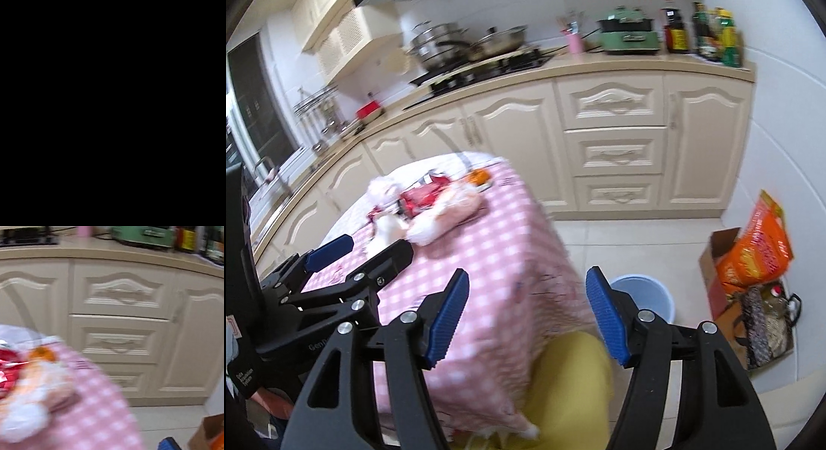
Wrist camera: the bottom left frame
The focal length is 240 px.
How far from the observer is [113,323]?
3.150 ft

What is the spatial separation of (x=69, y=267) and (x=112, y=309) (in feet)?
0.766

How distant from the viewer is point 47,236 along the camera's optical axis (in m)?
1.007

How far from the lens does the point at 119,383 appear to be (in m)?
1.133

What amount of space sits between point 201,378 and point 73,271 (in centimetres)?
84.5

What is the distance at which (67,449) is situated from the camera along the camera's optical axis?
0.219 metres

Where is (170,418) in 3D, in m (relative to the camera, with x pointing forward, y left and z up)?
(1.229, -0.331, -0.420)

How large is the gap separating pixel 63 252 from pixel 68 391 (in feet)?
2.119

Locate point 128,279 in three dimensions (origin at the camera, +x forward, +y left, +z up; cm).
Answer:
(87.8, -6.6, 21.8)

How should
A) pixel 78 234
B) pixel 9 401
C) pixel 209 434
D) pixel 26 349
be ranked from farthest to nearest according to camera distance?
pixel 78 234
pixel 209 434
pixel 26 349
pixel 9 401

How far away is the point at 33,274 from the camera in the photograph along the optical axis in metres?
0.803

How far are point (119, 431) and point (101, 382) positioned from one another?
8.4 centimetres

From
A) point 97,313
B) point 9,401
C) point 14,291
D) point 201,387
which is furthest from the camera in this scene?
point 201,387

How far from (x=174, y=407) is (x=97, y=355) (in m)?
0.595

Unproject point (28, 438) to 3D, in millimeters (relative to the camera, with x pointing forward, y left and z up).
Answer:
(220, 84, -104)

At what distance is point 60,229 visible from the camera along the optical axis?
120.1 centimetres

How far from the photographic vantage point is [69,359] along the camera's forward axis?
1.154 ft

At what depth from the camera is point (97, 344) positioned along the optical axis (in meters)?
0.998

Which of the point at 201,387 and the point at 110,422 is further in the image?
the point at 201,387

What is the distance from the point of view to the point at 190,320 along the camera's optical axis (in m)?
1.008

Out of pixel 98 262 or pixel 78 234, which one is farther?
pixel 78 234

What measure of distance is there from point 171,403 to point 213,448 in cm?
40.0

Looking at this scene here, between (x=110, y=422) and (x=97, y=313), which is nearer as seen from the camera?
(x=110, y=422)
